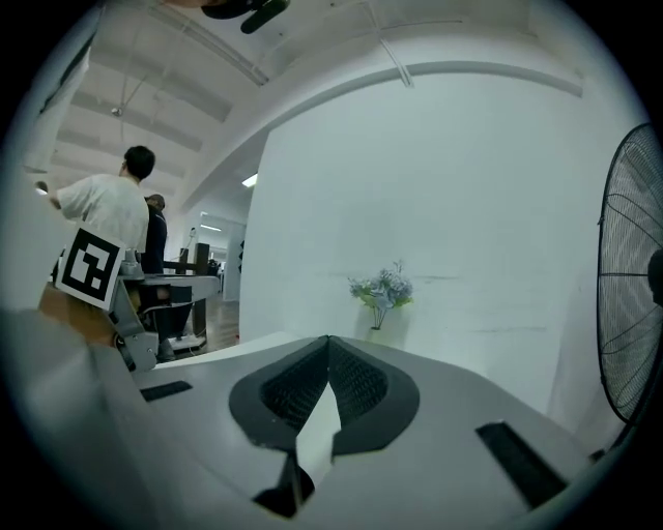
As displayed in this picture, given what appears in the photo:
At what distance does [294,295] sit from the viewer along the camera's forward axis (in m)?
0.665

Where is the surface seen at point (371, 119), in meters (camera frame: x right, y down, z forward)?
(0.193, -0.678, 0.578)

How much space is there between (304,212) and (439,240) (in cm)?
55.6

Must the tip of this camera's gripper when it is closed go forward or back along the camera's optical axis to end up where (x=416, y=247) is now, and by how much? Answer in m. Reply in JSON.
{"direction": "forward", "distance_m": 0.343}

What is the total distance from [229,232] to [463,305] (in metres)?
5.207

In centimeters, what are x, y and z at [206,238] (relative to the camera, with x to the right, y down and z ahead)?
(-358.4, -67.5, 380.1)

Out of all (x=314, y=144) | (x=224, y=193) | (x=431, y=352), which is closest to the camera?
(x=431, y=352)

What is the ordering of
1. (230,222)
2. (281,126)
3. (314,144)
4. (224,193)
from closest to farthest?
(314,144)
(281,126)
(224,193)
(230,222)

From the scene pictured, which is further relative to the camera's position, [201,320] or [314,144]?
[201,320]

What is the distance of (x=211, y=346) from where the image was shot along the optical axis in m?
1.611

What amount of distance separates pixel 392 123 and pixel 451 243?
0.574 meters

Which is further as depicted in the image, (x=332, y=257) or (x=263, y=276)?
(x=263, y=276)

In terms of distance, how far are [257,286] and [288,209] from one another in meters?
0.446

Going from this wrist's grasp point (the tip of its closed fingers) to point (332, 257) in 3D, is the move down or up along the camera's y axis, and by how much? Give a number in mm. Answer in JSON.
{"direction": "up", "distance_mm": 71}

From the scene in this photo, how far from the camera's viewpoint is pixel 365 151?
0.577 m

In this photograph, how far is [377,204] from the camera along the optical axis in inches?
20.82

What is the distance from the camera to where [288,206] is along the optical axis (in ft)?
2.469

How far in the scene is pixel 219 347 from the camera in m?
1.630

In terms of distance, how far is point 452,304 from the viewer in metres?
0.380

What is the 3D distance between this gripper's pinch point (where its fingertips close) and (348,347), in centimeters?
2.4

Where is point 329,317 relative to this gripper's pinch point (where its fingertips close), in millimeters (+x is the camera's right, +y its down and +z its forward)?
(4, 156, 463)

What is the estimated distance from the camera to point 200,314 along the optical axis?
1.584m

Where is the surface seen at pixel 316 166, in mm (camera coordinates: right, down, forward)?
(-70, -472, 698)

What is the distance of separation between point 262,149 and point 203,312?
2005 millimetres

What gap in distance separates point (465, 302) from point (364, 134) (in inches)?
30.55

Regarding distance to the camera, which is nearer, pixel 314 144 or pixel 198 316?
pixel 314 144

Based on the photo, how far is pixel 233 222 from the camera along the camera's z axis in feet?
13.706
